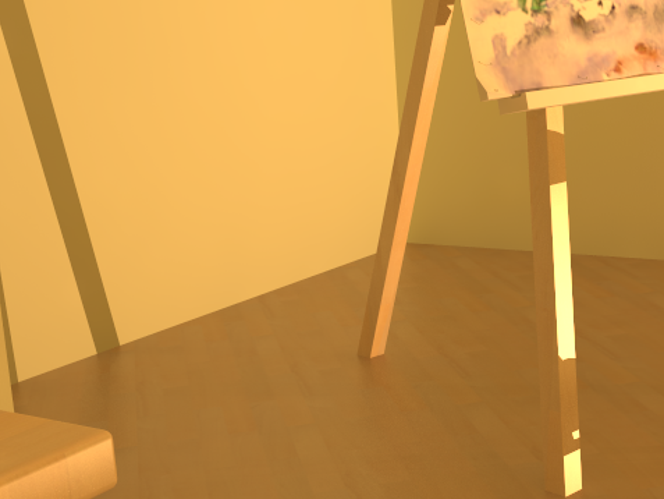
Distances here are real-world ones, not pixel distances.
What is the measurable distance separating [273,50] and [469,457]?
1922 millimetres

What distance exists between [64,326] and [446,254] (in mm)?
1581

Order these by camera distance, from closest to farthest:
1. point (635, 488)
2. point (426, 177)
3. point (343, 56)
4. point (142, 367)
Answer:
point (635, 488) → point (142, 367) → point (343, 56) → point (426, 177)

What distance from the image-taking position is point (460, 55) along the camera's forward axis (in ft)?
14.5

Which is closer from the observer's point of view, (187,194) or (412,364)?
(412,364)

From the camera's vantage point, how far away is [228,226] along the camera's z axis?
12.8 feet

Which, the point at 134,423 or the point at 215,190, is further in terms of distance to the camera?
the point at 215,190

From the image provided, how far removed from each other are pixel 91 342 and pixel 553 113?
5.44ft

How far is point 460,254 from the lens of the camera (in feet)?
14.6

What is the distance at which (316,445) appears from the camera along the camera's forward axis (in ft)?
8.59

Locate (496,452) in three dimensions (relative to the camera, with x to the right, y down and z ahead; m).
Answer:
(0.34, 0.41, 2.50)

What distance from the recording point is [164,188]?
12.0 ft

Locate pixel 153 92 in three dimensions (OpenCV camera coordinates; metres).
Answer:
(-0.51, -0.45, 3.59)

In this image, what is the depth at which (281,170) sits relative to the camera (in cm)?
409

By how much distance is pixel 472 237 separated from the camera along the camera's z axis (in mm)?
4544

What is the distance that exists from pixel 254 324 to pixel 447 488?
143 centimetres

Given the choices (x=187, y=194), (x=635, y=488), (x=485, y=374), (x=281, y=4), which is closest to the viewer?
(x=635, y=488)

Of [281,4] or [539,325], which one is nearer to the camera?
[539,325]

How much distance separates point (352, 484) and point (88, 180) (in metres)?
1.39

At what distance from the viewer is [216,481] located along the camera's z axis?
2461 millimetres

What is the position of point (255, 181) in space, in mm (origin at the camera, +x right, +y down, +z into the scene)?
(-243, -216, 3979)

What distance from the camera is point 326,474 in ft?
8.04

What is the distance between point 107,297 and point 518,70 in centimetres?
169
